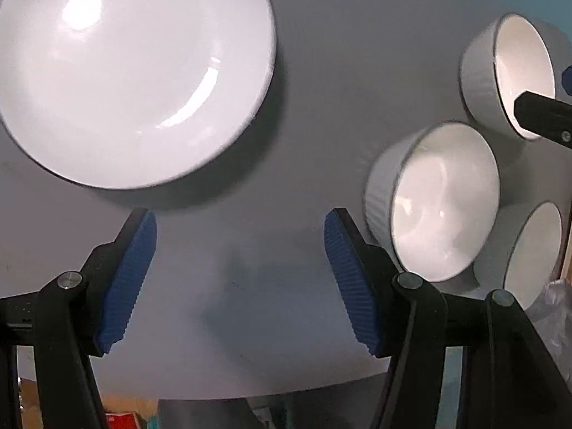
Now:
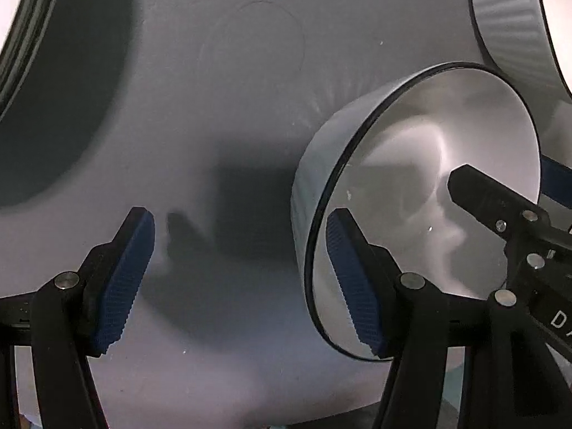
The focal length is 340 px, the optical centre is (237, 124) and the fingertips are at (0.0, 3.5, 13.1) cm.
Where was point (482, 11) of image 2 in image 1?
[467, 88]
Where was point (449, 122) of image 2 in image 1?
[450, 158]
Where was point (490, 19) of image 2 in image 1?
[472, 93]
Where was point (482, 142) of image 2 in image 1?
[467, 172]
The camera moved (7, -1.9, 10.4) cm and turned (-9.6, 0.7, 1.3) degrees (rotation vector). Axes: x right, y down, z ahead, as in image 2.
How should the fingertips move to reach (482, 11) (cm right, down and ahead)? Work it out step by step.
Same point in image 1: (467, 88)
Lens distortion: too large to triangulate
Depth by eye ≈ 12.7 cm
Right of the camera ≈ 12.0 cm
Down from the camera ≈ -5.5 cm
Offset = (right, down, depth) - fingertips = (12.0, -5.5, 12.7) - (0.0, 3.5, 13.1) = (12.0, -9.0, -0.4) cm
Is that point where the fingertips would close? no
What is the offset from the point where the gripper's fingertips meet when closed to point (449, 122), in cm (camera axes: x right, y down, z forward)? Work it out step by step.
Same point in image 1: (450, 158)
Lens distortion: too large to triangulate
Depth by eye ≈ 12.4 cm
Right of the camera ≈ 9.1 cm
Down from the camera ≈ -0.1 cm
Offset = (right, down, depth) - fingertips = (9.1, -0.1, 12.4) - (0.0, 3.5, 13.1) = (9.1, -3.6, -0.7) cm
Is that point where the fingertips would close? no
